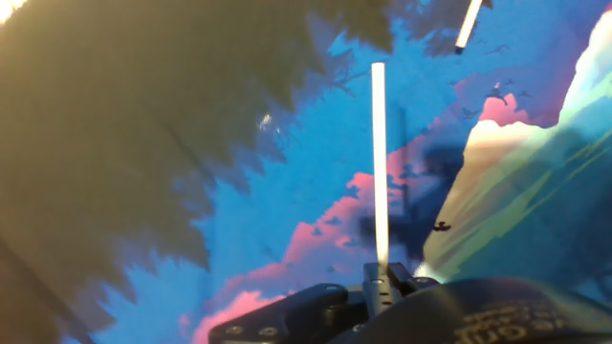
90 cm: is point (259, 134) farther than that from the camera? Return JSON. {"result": false}
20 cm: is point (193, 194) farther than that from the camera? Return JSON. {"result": true}
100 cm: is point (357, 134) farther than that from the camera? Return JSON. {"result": false}
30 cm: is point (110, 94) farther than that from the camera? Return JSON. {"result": true}
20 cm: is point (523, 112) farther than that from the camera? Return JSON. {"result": true}
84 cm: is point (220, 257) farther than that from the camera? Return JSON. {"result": false}
